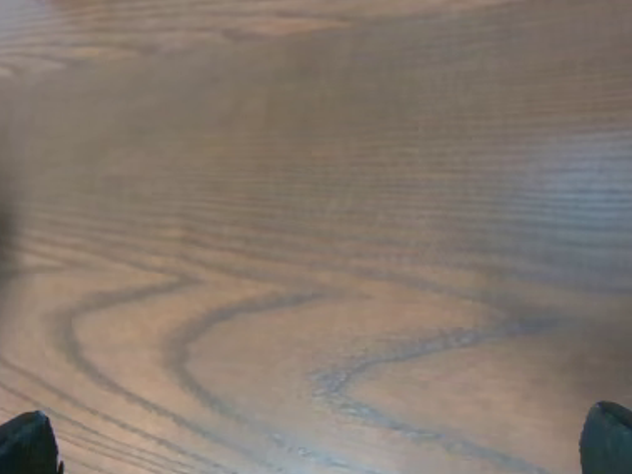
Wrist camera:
Query: Relative to the spot at (487, 473), how far back does the spot at (482, 271) sit in millimetres?
Result: about 34 millimetres
Query: From the camera, how far is the spot at (409, 276) in millimetres?
Result: about 263 millimetres
Query: Roughly how far is the spot at (594, 45) from the spot at (409, 276) in the actual scene in millimetres?
Result: about 148 millimetres
Query: From where the camera stands, is the spot at (594, 45) or the spot at (40, 82) closer?
Result: the spot at (594, 45)
Query: How far into the scene is the spot at (294, 314), counting from the camera in millimetres?
Result: about 280 millimetres
